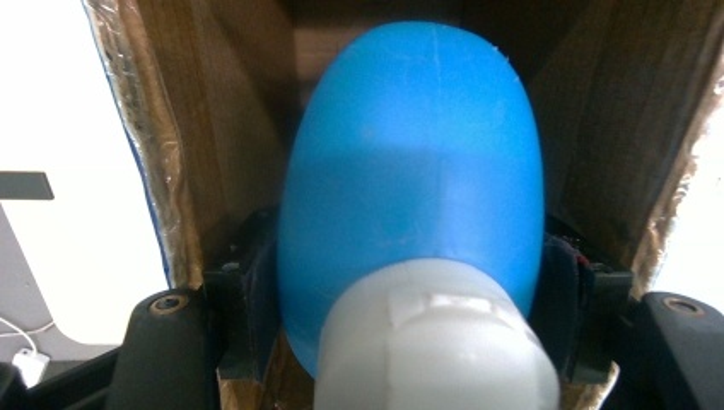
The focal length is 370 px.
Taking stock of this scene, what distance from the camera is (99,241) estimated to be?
283 mm

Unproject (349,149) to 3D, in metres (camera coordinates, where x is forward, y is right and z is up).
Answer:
(0.071, -0.002, 0.011)

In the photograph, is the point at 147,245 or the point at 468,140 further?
the point at 147,245

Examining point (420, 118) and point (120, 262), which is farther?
point (120, 262)

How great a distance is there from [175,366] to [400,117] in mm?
56

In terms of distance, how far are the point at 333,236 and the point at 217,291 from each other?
2.4cm

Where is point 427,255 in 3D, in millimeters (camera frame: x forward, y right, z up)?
(68, 12, -9)

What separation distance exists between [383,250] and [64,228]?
31.1cm

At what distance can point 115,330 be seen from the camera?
0.330 metres

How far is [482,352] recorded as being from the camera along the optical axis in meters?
0.051

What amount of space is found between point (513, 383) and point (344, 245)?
3.6 centimetres

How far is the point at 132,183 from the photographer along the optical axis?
0.847ft

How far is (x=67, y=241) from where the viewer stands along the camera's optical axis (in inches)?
11.17

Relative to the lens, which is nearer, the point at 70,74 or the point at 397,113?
the point at 397,113

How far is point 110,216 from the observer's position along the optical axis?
0.272 meters

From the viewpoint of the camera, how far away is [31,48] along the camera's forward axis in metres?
0.222

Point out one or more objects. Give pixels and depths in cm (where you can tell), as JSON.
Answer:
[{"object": "blue bottle", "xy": [410, 154], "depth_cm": 6.8}, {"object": "carton", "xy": [214, 128]}, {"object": "white cap", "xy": [436, 340], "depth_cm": 5.2}]

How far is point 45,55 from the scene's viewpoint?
223 millimetres
